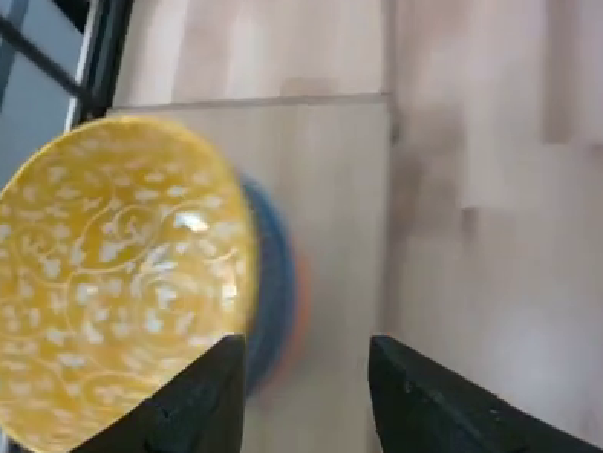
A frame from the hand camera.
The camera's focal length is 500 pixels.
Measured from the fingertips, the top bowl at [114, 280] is 11 centimetres away.
